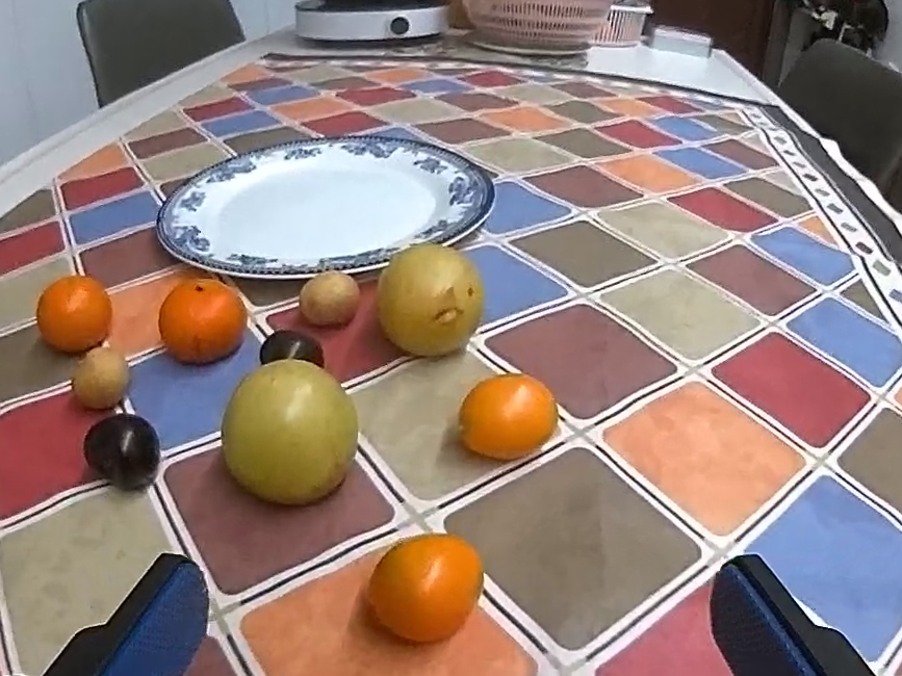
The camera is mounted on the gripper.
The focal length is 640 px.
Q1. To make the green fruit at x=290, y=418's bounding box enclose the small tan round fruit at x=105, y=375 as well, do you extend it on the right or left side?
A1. Left.

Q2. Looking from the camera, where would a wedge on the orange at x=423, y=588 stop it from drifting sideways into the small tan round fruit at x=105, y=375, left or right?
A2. Left.

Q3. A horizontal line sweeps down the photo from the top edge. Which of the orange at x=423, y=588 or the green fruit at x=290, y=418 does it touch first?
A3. The green fruit.

